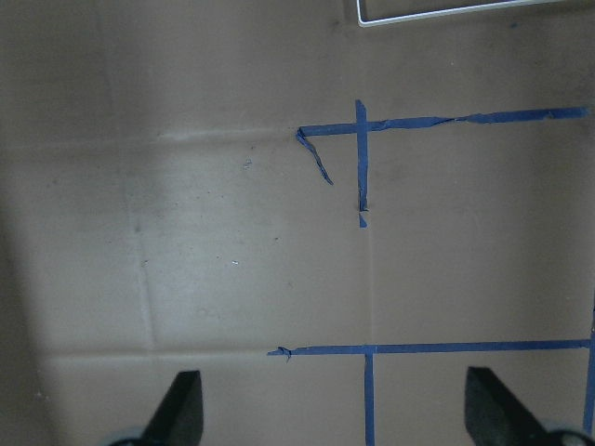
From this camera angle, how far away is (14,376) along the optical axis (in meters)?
0.519

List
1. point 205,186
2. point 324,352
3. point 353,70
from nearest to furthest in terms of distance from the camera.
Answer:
1. point 353,70
2. point 205,186
3. point 324,352

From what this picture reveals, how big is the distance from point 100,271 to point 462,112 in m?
0.417

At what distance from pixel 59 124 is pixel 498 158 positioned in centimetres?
45.0

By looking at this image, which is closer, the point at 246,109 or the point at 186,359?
the point at 246,109

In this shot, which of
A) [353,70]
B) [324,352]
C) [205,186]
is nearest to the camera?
[353,70]

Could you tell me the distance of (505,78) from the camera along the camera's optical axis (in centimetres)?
41.1

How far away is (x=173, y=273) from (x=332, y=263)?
0.574 feet

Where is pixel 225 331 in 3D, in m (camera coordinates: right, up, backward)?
(-0.083, -0.122, -0.486)

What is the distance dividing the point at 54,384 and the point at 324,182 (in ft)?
1.327

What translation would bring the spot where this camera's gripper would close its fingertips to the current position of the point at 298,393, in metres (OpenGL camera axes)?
(-0.012, -0.138, -0.336)

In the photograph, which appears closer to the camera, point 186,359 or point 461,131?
point 461,131

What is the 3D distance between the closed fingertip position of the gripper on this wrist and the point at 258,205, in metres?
0.308

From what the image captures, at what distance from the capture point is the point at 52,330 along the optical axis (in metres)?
0.502

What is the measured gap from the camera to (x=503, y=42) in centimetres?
40.4

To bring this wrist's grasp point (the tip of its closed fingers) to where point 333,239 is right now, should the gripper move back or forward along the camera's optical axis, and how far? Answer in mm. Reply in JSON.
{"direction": "forward", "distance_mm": 295}

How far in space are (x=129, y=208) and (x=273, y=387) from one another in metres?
0.258

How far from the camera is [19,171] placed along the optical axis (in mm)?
464

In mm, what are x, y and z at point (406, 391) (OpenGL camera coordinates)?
(120, -190, -486)

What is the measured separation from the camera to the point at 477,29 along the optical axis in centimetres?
40.4

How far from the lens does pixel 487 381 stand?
132mm

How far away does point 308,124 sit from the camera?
0.433 m

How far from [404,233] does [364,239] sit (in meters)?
0.041

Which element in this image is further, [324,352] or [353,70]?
[324,352]

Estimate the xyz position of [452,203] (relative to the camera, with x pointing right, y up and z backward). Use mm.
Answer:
(155, 19, -439)

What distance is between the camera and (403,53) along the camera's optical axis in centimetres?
41.3

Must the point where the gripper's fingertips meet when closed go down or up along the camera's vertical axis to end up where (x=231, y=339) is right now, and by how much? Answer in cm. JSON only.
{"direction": "down", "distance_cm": 7.4}
